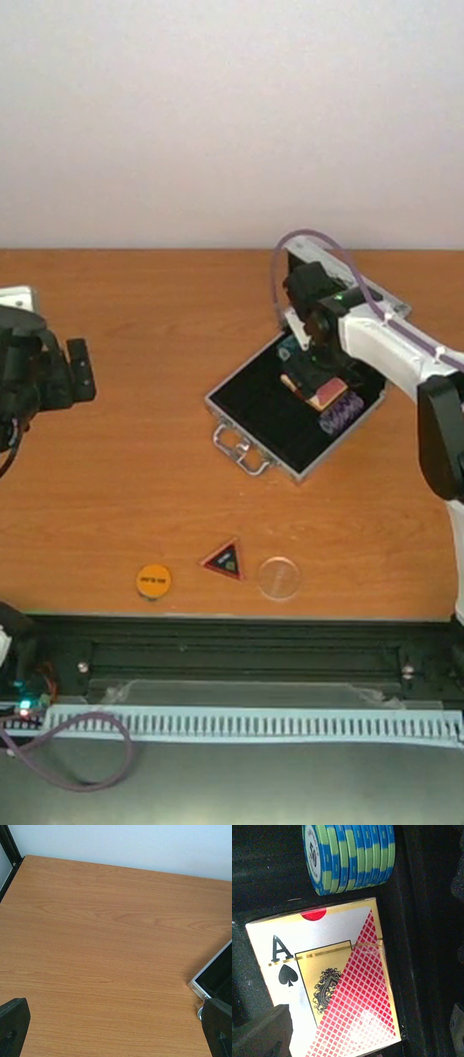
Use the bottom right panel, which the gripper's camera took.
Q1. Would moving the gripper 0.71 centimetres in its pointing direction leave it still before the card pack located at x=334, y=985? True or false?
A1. True

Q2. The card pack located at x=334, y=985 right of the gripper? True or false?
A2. False

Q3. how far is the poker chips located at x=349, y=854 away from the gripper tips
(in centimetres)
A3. 7.3

